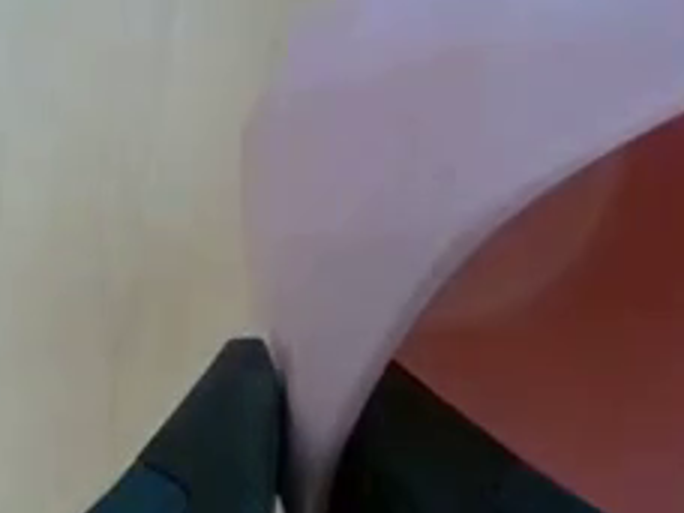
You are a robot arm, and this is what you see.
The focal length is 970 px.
### Can you tell me whether pixel (x=316, y=496) or pixel (x=82, y=376) is closer to the camera?
pixel (x=316, y=496)

### In terms of distance from the camera, by what margin does pixel (x=163, y=346) exceed pixel (x=427, y=439)?
23.1 centimeters

### Pixel (x=184, y=88) or pixel (x=673, y=184): which one is farther away from the camera?
pixel (x=184, y=88)

### Give the depth of pixel (x=154, y=364) relative to the camera.
31.2 centimeters

